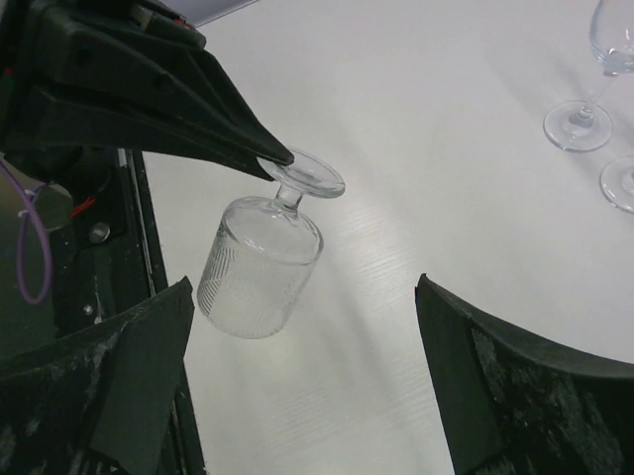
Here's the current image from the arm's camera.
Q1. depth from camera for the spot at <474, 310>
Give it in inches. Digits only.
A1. 4.3

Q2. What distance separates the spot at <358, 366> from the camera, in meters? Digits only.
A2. 0.387

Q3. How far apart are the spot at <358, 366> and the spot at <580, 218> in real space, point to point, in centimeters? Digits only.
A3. 27.7

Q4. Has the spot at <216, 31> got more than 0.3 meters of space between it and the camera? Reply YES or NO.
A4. YES

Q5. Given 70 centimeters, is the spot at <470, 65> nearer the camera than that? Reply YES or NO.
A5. YES

